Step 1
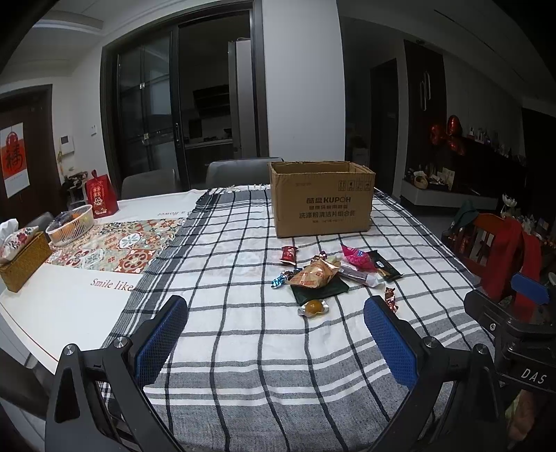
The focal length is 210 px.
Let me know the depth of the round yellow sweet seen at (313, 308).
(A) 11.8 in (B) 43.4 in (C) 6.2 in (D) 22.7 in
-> A
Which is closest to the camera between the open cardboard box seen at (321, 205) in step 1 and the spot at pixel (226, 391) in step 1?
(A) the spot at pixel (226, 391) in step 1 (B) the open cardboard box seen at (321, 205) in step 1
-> A
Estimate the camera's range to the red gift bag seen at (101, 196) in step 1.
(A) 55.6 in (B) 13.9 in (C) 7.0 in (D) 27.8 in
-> D
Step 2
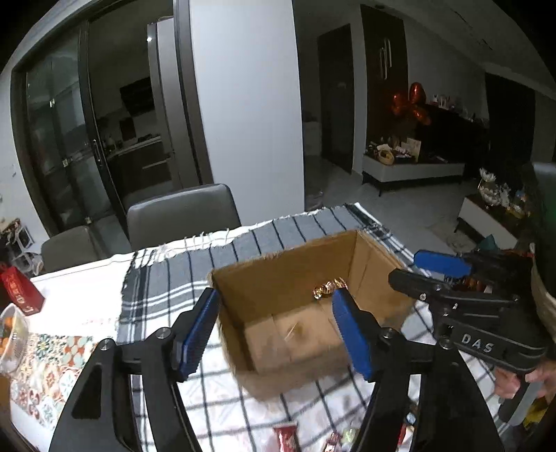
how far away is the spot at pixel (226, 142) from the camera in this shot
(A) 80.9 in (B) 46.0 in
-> B
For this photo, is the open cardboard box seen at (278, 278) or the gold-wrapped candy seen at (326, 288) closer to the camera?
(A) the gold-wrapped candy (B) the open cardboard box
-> B
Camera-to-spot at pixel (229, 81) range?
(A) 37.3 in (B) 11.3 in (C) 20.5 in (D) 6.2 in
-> A
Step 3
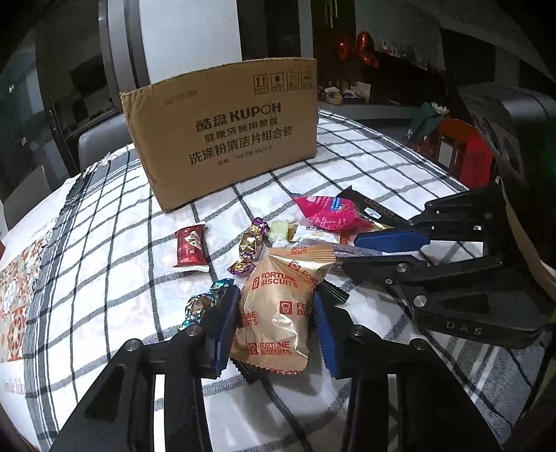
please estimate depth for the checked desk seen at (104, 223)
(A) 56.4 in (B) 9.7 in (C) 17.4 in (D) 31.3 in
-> B
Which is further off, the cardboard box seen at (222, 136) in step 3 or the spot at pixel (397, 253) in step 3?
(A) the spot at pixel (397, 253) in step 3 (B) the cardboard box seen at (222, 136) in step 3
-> B
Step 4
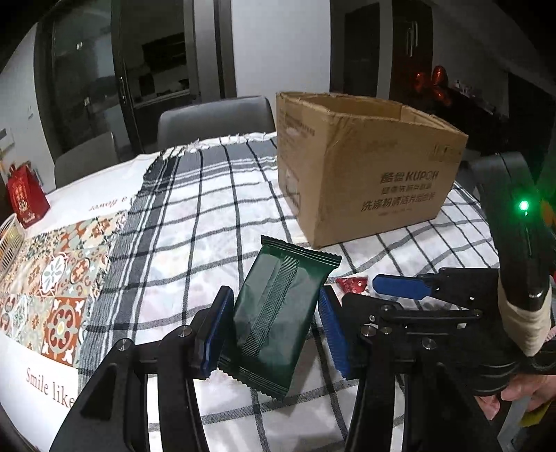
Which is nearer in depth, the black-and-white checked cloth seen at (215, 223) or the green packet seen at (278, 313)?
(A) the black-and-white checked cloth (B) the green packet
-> B
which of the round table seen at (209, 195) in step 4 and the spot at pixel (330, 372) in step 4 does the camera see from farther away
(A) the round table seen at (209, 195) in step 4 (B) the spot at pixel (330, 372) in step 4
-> A
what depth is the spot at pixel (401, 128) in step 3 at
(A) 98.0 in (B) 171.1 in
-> A
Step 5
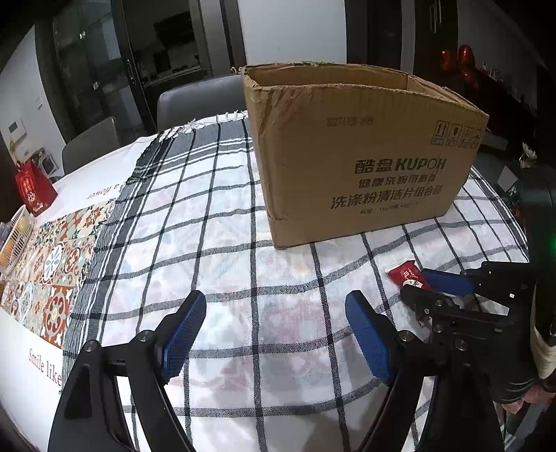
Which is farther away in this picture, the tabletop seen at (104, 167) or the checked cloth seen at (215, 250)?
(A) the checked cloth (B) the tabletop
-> B
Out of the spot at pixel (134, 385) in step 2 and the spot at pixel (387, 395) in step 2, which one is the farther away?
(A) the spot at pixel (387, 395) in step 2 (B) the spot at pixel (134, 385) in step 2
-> B
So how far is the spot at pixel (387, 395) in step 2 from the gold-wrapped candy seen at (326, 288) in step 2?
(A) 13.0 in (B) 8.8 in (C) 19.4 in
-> A
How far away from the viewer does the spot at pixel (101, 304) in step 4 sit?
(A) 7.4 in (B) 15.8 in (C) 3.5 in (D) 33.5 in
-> A
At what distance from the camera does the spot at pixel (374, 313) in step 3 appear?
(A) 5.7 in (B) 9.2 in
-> A
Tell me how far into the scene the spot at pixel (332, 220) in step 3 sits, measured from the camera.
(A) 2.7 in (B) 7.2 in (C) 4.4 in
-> B
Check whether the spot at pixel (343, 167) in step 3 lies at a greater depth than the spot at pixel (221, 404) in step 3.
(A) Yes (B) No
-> A
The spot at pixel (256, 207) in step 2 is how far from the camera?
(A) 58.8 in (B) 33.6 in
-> A
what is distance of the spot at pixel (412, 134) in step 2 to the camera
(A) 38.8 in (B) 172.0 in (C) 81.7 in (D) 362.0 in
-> C
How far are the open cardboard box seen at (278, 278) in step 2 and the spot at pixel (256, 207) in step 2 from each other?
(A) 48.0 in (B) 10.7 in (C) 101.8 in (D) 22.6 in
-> A
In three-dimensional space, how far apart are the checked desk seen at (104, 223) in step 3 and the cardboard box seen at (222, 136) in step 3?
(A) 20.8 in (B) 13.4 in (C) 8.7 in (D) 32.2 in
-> C
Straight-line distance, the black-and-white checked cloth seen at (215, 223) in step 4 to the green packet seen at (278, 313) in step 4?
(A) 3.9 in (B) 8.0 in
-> B
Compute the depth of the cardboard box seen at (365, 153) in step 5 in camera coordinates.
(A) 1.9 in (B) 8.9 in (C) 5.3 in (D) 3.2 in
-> C
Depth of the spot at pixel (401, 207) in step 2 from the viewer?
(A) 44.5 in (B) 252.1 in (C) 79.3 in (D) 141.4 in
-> C
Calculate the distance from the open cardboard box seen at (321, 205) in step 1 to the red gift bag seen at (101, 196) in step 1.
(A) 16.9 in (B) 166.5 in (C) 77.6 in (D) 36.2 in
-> D
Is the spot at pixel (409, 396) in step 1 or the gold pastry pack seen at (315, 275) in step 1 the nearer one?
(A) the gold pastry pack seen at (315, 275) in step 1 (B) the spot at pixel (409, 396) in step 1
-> B
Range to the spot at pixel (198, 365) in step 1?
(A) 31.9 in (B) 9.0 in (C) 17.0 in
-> B
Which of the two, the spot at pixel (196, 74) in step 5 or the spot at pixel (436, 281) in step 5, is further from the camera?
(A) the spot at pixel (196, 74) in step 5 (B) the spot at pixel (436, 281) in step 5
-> A
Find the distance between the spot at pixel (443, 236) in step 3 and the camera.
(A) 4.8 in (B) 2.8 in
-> A
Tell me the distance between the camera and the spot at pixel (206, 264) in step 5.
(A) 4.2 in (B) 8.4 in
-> B
